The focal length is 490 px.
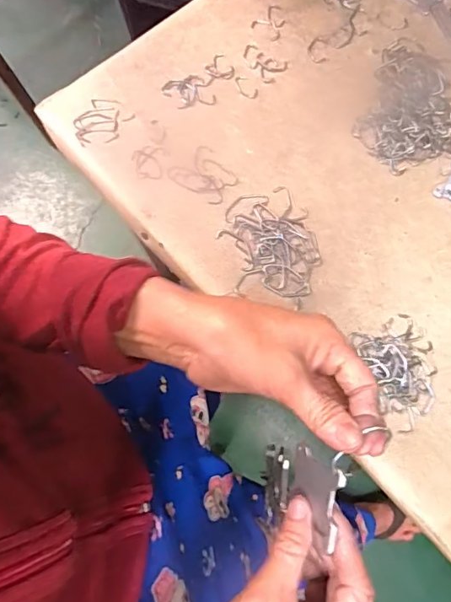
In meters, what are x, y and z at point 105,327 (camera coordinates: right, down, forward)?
(-0.069, 0.013, 0.294)

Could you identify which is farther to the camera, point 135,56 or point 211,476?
point 211,476

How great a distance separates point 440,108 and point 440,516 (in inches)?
14.69

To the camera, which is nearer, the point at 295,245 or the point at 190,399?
the point at 295,245

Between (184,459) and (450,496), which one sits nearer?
(450,496)

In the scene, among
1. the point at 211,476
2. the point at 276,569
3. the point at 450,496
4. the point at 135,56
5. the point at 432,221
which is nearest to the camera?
the point at 276,569

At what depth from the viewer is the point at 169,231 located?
0.451 meters

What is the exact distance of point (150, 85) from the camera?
48.4 centimetres

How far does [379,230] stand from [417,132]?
0.108 m

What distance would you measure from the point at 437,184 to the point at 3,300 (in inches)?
15.30

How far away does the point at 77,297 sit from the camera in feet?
0.976

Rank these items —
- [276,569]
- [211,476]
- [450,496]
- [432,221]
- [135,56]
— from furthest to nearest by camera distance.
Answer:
[211,476] → [135,56] → [432,221] → [450,496] → [276,569]

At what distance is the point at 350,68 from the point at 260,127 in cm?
12.0

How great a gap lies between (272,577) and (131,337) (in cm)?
14.7

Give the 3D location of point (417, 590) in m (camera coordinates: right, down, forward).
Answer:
(0.431, 0.631, 1.129)

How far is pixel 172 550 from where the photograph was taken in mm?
456

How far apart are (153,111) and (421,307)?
32.1cm

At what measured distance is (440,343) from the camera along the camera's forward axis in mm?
422

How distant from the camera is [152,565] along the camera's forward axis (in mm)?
428

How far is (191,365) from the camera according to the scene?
287 mm

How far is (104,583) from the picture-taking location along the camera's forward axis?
364 mm

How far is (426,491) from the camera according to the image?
15.64 inches

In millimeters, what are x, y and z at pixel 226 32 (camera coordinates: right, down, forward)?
(2, -290, 492)
